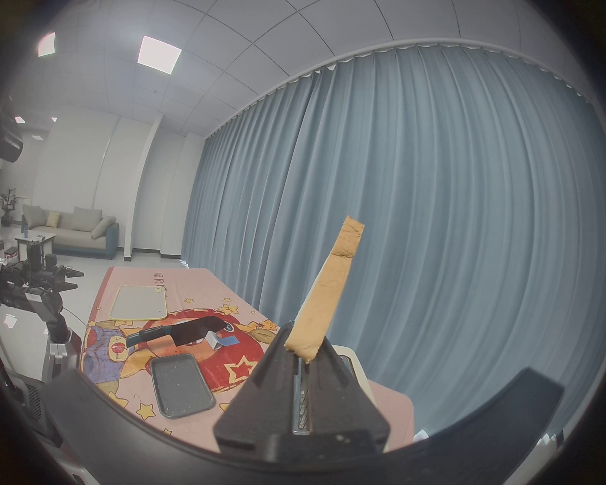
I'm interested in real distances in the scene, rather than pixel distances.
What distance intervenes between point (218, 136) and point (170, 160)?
4.309ft

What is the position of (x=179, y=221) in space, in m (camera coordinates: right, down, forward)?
(-2.705, -0.453, 3.061)

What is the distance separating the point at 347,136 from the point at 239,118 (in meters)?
2.136

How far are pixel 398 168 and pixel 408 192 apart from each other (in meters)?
0.146

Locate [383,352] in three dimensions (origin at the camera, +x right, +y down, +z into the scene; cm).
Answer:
(44.9, 61.6, 74.7)

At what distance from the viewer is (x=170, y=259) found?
2.949 meters

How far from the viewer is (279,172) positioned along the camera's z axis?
4.406ft

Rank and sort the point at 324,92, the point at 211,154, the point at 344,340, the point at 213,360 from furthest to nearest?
the point at 211,154 > the point at 324,92 > the point at 344,340 > the point at 213,360

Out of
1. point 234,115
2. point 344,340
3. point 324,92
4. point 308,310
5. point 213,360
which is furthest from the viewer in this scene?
point 234,115

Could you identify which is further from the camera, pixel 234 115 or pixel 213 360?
pixel 234 115

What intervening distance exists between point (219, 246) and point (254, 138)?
4.561 feet

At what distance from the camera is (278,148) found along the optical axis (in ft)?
4.541

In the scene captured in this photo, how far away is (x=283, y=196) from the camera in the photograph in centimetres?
125.2

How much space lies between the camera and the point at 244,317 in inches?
21.77

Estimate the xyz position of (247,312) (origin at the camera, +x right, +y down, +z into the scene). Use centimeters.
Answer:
(-21.8, 27.7, 59.4)

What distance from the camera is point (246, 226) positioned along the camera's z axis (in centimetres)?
155.9

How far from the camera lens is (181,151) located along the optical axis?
2839 millimetres

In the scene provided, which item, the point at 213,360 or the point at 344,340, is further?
the point at 344,340

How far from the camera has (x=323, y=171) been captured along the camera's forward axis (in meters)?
1.128

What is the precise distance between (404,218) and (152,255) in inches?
171.83

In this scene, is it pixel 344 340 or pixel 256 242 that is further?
pixel 256 242

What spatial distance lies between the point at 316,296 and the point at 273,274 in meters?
1.214

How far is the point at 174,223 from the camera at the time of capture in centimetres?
299.0
